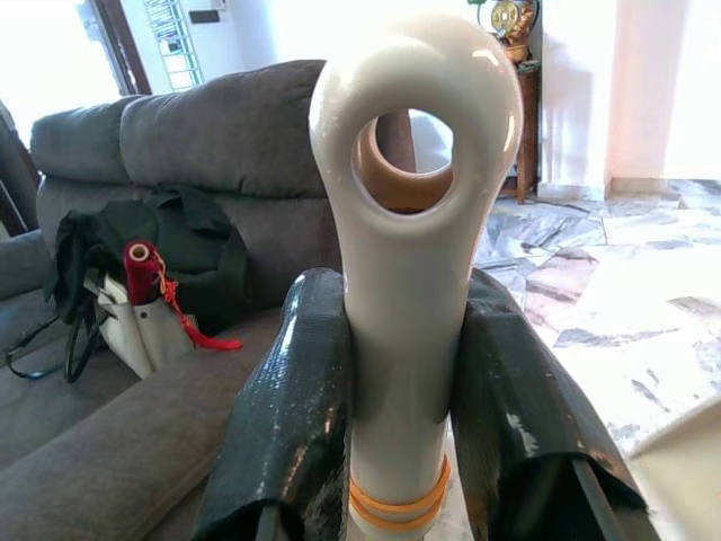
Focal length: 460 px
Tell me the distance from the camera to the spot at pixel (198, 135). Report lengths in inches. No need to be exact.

34

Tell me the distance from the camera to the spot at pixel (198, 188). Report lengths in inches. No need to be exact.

36

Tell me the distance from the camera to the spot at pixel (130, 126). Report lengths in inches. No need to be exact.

40

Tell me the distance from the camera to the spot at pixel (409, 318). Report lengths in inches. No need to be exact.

3

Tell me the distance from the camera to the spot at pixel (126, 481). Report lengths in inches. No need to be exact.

20

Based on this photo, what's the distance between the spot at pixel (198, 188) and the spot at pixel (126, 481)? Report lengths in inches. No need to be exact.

22

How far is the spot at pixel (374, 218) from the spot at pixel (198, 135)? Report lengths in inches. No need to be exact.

35

